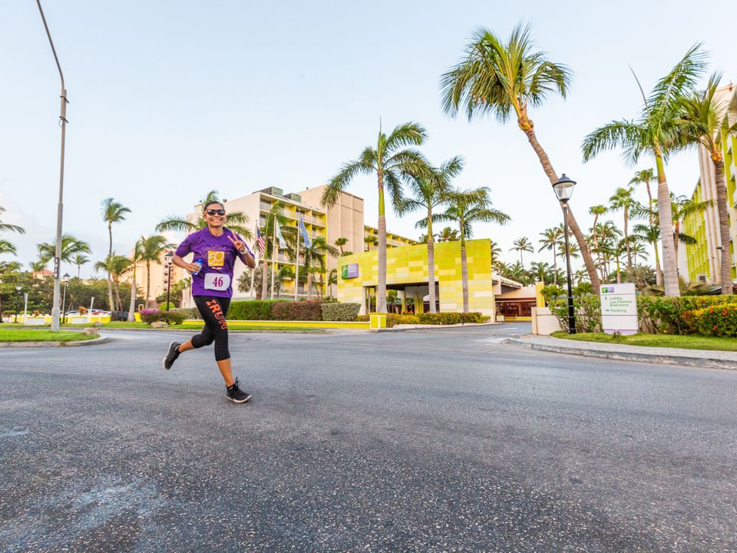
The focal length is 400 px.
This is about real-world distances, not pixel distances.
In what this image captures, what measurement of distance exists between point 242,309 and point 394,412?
31695 millimetres

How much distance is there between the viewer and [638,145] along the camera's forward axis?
14.4 metres

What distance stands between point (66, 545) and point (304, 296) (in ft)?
189

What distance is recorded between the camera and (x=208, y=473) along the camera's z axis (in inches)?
82.1

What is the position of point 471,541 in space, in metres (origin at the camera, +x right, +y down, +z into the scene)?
(0.38, 0.97, 1.46)

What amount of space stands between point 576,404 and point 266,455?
9.44ft

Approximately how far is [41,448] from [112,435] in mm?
368

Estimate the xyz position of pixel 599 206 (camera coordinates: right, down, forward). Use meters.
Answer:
(28.01, -8.41, 47.65)

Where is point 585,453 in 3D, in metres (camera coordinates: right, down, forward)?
(1.31, 1.07, 2.39)

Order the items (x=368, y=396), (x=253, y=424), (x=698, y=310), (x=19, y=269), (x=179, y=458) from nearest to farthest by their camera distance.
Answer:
(x=179, y=458) → (x=253, y=424) → (x=368, y=396) → (x=698, y=310) → (x=19, y=269)

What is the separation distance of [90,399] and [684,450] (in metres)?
4.78

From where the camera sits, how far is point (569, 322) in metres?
13.3

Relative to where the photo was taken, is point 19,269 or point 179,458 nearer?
point 179,458

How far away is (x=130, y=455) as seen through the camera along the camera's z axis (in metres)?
2.36

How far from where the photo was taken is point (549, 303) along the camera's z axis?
15.0 m

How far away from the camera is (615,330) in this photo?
1159 cm

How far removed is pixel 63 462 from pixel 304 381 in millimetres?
2685

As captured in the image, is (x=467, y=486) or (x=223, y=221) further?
(x=223, y=221)

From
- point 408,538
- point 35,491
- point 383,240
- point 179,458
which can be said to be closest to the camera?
point 408,538

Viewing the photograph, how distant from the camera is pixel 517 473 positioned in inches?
81.5

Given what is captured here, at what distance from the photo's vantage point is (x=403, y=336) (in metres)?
17.0

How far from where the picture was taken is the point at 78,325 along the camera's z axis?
3218cm

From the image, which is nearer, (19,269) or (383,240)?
(383,240)
